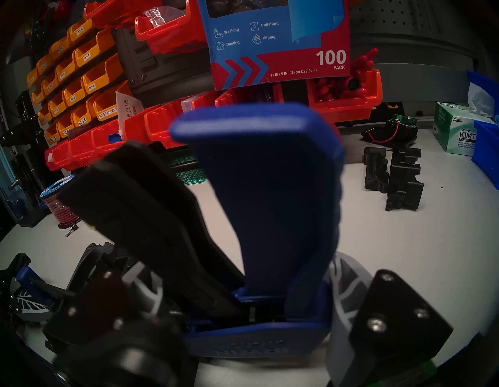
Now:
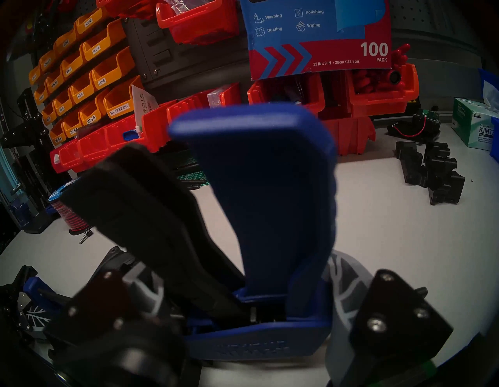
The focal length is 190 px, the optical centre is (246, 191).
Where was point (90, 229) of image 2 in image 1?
[76, 224]
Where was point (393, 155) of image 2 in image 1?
[361, 160]
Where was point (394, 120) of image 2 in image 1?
[373, 125]
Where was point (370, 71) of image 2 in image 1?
[329, 79]
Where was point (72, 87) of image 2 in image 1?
[66, 91]
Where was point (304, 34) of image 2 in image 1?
[261, 46]
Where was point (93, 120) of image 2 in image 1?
[83, 122]
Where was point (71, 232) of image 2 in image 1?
[60, 227]
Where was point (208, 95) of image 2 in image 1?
[182, 102]
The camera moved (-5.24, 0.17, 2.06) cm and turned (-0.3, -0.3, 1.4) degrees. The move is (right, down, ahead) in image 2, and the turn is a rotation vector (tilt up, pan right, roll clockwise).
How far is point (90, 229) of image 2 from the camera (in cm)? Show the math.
In image 1: (76, 224)
Lens distortion: too large to triangulate
Depth ≈ 32.8 cm
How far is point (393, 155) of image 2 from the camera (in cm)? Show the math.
In image 1: (361, 160)
Lens distortion: too large to triangulate
Depth ≈ 30.6 cm
